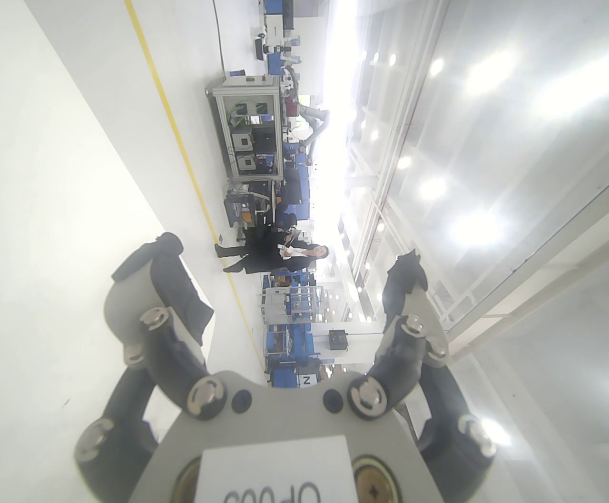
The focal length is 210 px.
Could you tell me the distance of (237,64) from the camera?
355.5cm

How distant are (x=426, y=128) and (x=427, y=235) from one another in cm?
227.9

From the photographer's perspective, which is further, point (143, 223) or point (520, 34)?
point (520, 34)

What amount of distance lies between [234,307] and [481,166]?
471.9 cm

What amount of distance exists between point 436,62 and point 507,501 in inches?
297.49

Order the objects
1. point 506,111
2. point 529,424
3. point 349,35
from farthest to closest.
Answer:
point 349,35 → point 529,424 → point 506,111

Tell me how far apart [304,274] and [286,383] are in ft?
9.860

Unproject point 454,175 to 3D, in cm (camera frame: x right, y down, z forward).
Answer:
(307.1, -142.4, 403.7)

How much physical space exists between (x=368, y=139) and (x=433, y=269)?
3.922 metres

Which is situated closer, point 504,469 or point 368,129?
point 504,469

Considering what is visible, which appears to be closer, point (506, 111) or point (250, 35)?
point (506, 111)

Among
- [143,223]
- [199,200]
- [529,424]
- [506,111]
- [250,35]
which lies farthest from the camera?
[250,35]

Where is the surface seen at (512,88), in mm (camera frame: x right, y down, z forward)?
(3067, -2256, 2962)

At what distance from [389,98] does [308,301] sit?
221.96 inches

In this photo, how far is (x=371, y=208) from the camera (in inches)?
247.60

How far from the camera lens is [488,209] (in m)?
3.574

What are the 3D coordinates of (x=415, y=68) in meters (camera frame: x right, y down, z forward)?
(2.441, -3.610, 4.232)

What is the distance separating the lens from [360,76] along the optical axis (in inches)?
221.81

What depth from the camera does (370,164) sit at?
619.5 centimetres

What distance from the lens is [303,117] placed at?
3258 mm

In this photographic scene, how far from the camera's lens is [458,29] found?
3.534 meters

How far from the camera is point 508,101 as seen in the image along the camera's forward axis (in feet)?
9.935

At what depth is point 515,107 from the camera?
9.751 feet
